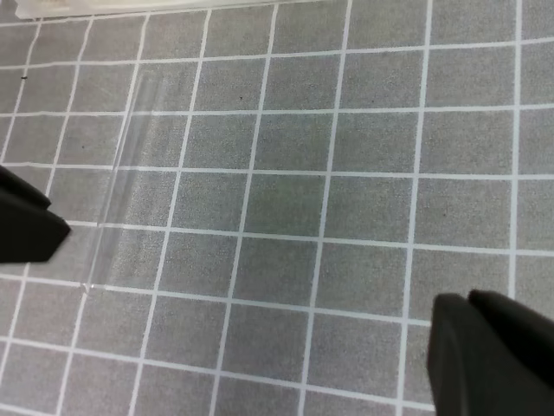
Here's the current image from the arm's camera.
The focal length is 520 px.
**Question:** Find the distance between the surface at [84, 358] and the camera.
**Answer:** 31.6 cm

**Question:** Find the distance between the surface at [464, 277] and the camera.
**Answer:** 26.7 cm

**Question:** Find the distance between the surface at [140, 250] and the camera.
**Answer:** 32.6 cm

